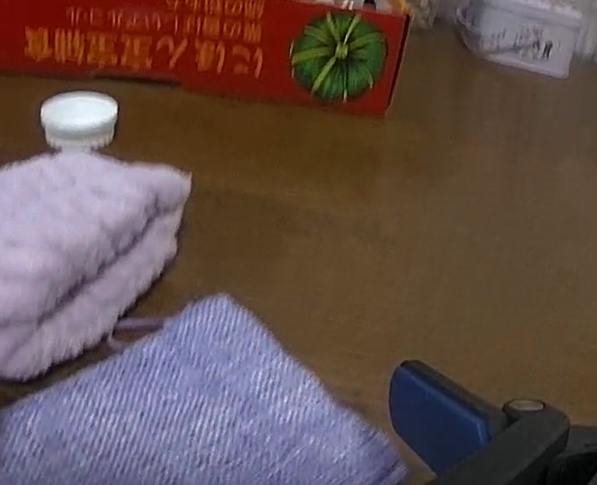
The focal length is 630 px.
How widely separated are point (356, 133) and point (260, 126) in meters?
0.06

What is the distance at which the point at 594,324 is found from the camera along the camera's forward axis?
0.855ft

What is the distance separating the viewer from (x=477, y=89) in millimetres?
473

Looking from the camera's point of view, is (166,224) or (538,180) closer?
(166,224)

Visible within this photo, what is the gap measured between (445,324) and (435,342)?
0.041 ft

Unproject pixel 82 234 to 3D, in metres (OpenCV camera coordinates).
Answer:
(-0.066, -0.002, 0.186)

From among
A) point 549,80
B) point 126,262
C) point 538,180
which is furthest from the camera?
point 549,80

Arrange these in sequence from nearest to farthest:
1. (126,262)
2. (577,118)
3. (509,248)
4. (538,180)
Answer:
(126,262) → (509,248) → (538,180) → (577,118)

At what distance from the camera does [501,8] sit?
0.53 m

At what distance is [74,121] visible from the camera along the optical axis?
0.987 feet

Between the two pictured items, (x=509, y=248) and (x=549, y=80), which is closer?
(x=509, y=248)

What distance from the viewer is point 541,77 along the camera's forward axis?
1.763 feet

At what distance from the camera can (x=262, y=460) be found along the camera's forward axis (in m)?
0.17

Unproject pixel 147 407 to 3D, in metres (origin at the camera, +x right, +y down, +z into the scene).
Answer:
(-0.045, 0.051, 0.184)

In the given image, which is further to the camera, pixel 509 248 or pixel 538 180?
pixel 538 180

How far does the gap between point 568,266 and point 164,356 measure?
203 millimetres

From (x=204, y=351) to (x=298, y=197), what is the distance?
121 mm

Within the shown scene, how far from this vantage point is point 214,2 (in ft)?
1.14

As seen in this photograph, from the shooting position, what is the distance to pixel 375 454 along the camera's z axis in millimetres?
177

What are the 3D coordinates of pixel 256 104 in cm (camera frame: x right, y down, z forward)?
(-2.5, -8.5, 38.5)

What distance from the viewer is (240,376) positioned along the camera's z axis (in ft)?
0.64

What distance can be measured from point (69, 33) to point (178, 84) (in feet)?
0.25

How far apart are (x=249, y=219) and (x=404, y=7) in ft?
0.59
